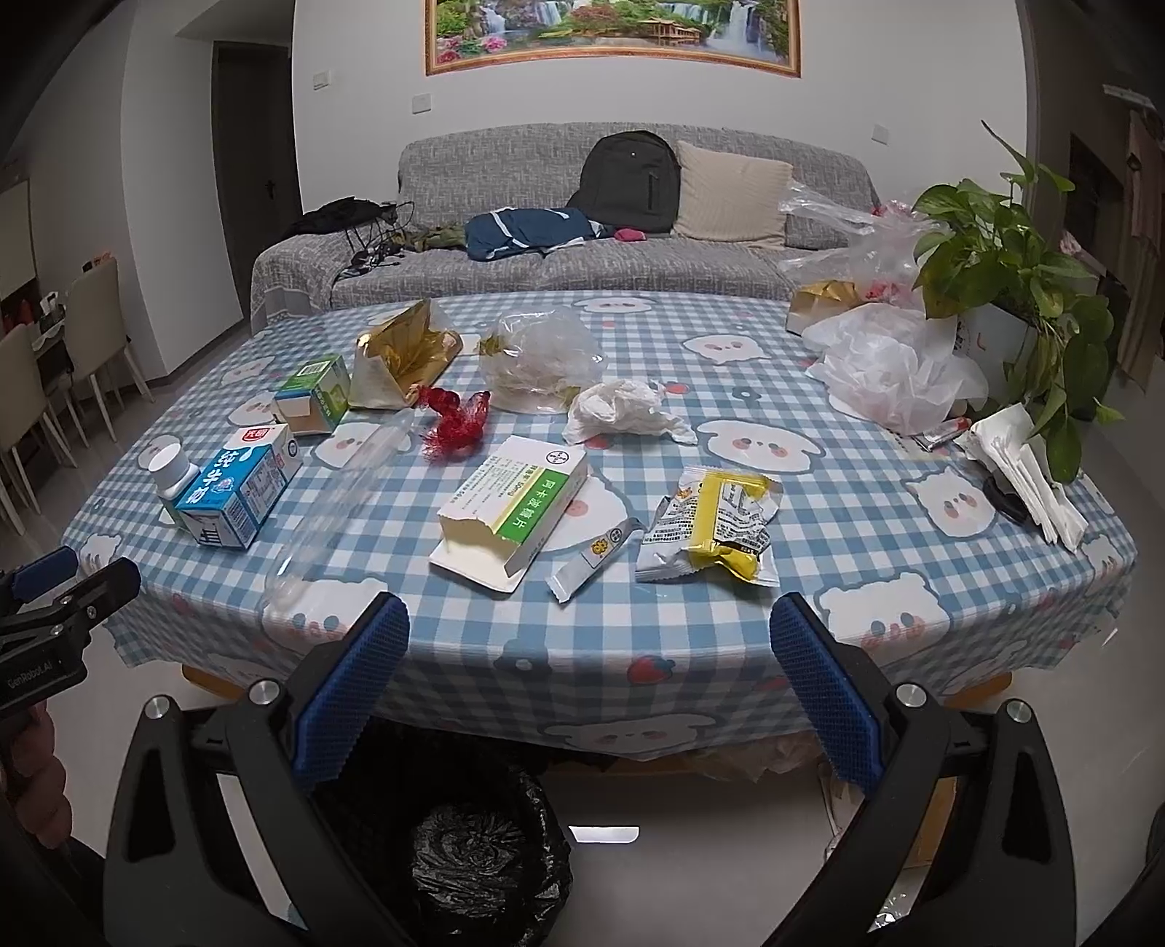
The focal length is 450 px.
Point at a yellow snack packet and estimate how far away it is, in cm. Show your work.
Pixel: (718, 532)
Edge pixels: (651, 523), (766, 528)
Size in the image = √((766 - 651)² + (528 - 523)²) = 115 px
Physical size ≈ 6.8 cm
Depth = focal length · physical size / size in the image = 450 · 6.8 / 115 = 26.6 cm
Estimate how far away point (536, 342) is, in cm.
35.7
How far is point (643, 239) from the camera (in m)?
1.27
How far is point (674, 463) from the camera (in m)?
0.33
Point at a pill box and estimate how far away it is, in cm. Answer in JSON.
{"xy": [514, 507], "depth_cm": 26.2}
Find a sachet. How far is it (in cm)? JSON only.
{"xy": [594, 558], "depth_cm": 24.6}
